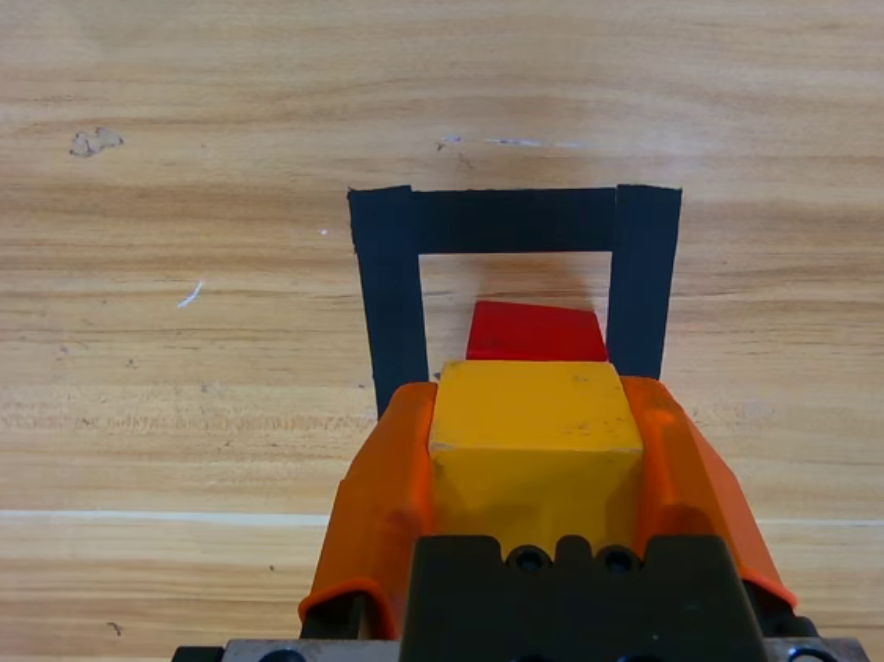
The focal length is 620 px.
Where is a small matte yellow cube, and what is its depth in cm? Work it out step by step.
Position in the image: (537, 447)
Opposite edges: (431, 456), (640, 459)
Size in pixels = sqrt((640 - 431)**2 + (459 - 456)**2) = 209 px
Actual size ~ 3.9 cm
Depth = focal length * actual size / size in pixels = 620 * 3.9 / 209 = 11.6 cm
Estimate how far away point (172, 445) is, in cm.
23.8
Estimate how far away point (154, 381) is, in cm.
22.5
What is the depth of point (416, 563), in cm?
7.9
